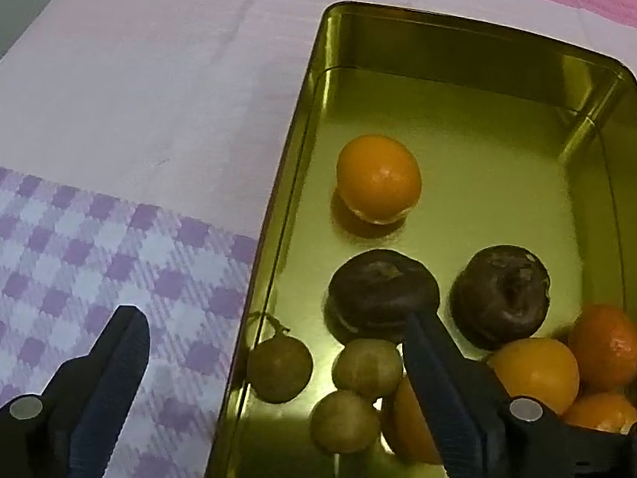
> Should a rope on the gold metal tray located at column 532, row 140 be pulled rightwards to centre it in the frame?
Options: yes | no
no
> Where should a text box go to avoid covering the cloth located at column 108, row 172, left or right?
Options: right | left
right
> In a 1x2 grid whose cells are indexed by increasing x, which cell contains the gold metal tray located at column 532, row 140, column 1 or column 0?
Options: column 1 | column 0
column 1
